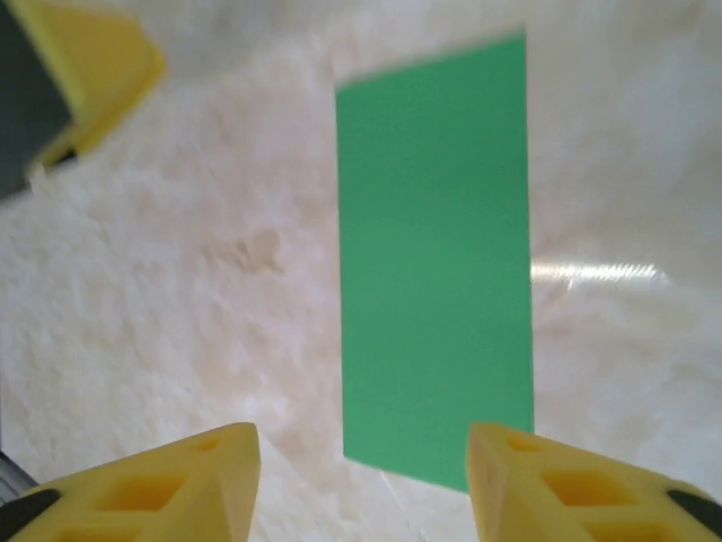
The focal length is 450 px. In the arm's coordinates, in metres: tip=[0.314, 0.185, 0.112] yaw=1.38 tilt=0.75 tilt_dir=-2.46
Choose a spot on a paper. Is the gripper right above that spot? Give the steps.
Paper: pixel (433, 259)
Where the gripper would land: (515, 363)
Gap right in the image ≈ -0.037 m
Gap up in the image ≈ 0.043 m
Image right, in the arm's axes = (cos(yaw), sin(yaw)) = (cos(1.38), sin(1.38)) = (0.190, 0.982)
Image up, in the arm's axes = (-sin(yaw), cos(yaw)) = (-0.982, 0.190)
Move = gap right × image right + gap up × image up = -0.037 × (0.190, 0.982) + 0.043 × (-0.982, 0.190) = (-0.049, -0.028) m
New position = tip + move = (0.314, 0.185) + (-0.049, -0.028) = (0.265, 0.157) m
Distance to move = √((-0.049)² + (-0.028)²) = 0.056 m
Lined up (within 0.02 m)? 0.056 ≥ 0.02, so no
